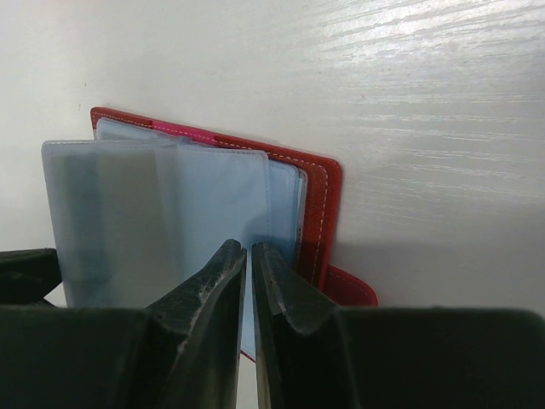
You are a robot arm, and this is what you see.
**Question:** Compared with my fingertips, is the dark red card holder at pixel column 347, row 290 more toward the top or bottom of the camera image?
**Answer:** bottom

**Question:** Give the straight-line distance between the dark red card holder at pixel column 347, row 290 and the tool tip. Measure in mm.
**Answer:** 41

